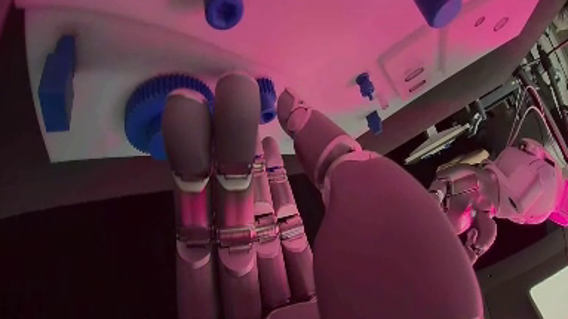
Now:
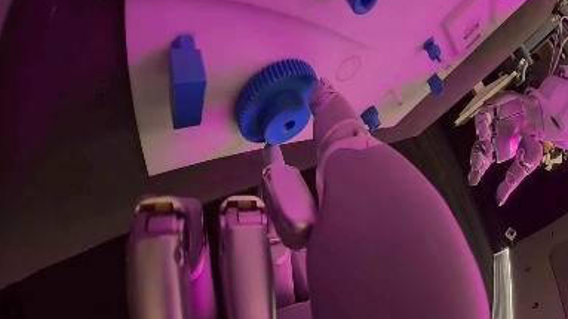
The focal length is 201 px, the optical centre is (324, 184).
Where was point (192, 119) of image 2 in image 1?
moved
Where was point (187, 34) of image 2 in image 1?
moved
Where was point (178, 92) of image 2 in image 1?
moved
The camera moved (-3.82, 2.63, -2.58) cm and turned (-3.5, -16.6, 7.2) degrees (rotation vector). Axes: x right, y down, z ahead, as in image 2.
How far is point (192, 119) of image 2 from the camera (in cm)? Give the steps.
Match in image 1: it moved, so can't triangulate
Depth ≈ 7.6 cm
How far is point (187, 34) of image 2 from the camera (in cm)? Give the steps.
Match in image 1: it moved, so can't triangulate
Depth ≈ 6.7 cm
